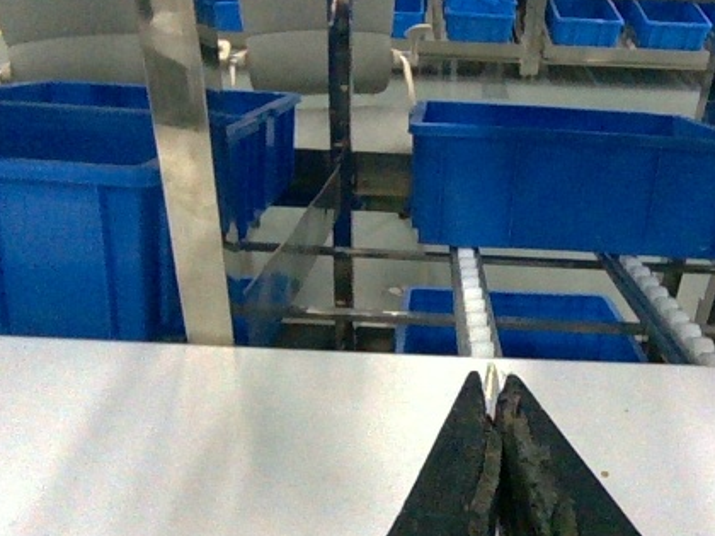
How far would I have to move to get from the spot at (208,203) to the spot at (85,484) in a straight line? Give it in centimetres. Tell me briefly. About 19.0 cm apart.
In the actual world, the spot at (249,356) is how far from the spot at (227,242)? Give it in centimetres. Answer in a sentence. It comes to 8.8 cm.
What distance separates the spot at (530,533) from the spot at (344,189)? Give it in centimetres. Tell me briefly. Around 113.5 cm.
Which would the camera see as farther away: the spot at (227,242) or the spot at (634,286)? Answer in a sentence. The farther one is the spot at (634,286).
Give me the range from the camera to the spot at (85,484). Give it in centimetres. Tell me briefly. Around 43.8 cm.
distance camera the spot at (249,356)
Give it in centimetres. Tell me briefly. About 52.8 cm from the camera.
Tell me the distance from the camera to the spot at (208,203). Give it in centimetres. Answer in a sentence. The depth is 48.0 cm.
